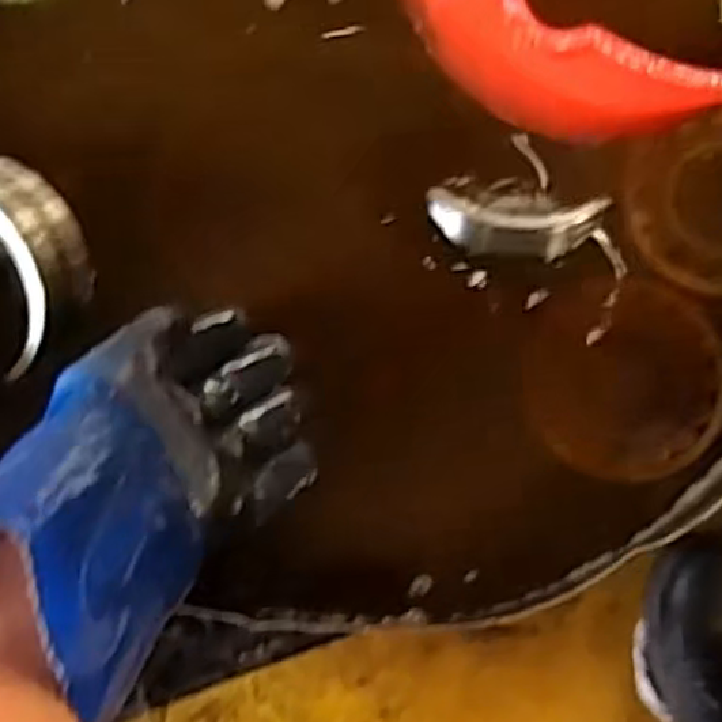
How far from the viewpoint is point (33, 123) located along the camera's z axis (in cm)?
57.1

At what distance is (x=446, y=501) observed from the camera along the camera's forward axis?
54.5cm

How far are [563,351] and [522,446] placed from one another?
0.058 meters

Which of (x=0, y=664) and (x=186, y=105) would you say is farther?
(x=186, y=105)

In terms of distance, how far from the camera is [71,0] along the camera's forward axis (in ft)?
1.930

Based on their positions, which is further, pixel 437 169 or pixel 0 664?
pixel 437 169

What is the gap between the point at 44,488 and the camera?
354 millimetres

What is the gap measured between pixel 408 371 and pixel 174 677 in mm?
433

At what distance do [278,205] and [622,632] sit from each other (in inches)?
20.57

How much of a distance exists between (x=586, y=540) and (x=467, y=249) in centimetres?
17.3

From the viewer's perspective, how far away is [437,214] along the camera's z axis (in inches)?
22.64

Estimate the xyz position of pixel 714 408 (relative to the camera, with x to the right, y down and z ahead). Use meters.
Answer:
(0.197, 0.027, 0.562)

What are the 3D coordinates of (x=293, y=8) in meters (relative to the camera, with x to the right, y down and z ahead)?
(-0.038, -0.198, 0.589)

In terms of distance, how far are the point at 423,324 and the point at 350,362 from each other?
46mm

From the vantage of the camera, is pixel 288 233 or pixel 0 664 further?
pixel 288 233

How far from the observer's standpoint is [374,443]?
549 millimetres

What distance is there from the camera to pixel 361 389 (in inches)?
21.73

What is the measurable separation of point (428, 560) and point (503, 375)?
0.109m

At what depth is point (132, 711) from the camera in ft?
2.764

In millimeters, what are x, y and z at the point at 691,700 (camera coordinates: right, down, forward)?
(266, 275, 803)

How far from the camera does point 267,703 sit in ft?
2.783
